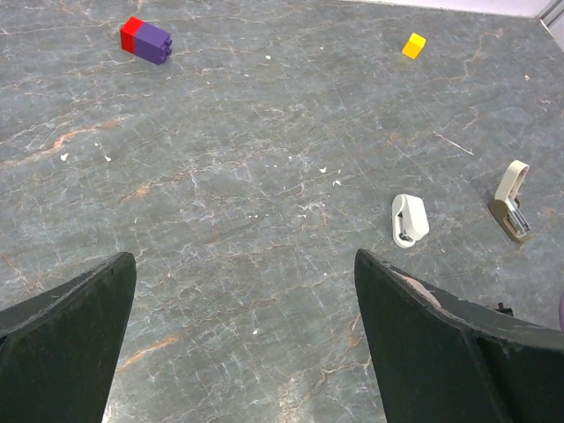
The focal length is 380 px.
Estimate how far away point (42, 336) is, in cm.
8.1
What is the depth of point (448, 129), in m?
0.582
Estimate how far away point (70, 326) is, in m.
0.093
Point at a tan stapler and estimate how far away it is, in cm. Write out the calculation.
Position in the image: (505, 203)
Edges: (508, 168), (511, 238)
Size in the image = √((511 − 508)² + (238 − 168)²) = 70 px
Physical size ≈ 9.7 cm
Distance from the camera = focal length × physical size / size in the image = 380 × 9.7 / 70 = 52.7 cm
